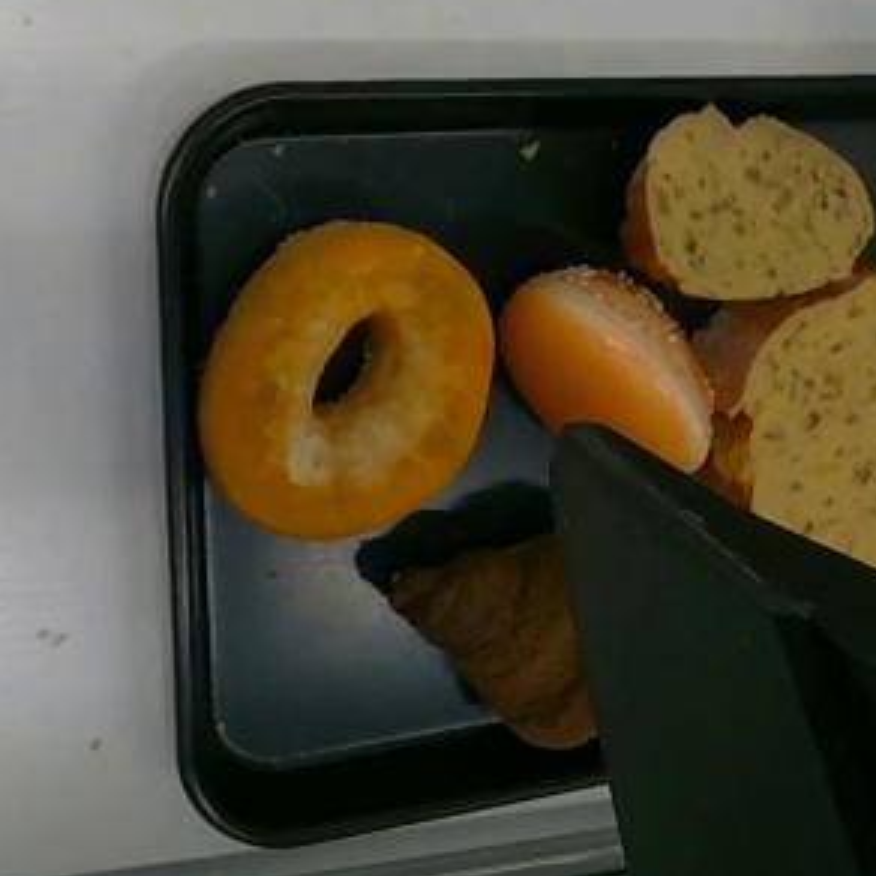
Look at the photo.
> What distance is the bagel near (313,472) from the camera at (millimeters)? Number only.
342
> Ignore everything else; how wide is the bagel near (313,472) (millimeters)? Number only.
84
